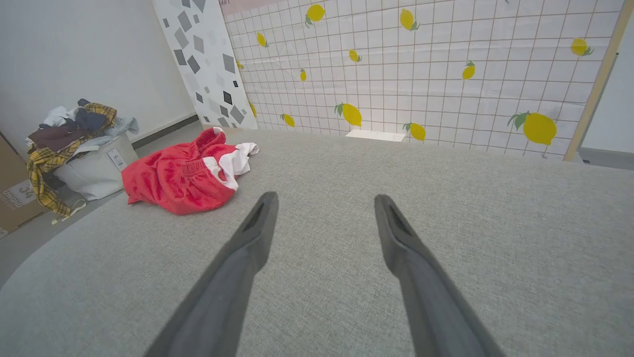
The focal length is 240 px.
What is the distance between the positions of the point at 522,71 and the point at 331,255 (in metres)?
0.677

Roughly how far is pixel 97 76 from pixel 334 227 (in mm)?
1765

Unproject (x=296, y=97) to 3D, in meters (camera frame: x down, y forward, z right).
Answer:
(-0.326, 0.989, -0.080)

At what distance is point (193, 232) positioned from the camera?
0.888 feet

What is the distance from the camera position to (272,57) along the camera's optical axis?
0.943 m

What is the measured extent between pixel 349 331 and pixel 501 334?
94 mm

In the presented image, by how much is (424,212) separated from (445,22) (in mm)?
601

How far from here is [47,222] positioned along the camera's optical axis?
3.441ft

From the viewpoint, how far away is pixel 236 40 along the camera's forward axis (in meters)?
0.992

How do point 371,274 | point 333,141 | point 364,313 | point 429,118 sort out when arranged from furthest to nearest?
1. point 429,118
2. point 333,141
3. point 371,274
4. point 364,313

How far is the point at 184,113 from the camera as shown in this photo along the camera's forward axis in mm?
1746

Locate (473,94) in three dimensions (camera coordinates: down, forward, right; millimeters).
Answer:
(-224, 650, 424)

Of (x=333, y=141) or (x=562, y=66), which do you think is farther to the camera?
(x=562, y=66)

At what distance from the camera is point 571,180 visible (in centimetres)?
24.4

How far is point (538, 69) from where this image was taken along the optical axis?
1.787ft

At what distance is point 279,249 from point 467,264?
0.158m

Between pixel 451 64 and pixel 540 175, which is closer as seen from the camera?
pixel 540 175

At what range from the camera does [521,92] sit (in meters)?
0.587

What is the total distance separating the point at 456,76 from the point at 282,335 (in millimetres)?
734

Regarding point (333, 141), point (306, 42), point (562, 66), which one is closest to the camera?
point (333, 141)

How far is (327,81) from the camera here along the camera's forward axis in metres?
0.872

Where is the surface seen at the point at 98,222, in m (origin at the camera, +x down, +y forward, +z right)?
(0.064, 0.337, -0.309)

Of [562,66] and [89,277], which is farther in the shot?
[562,66]
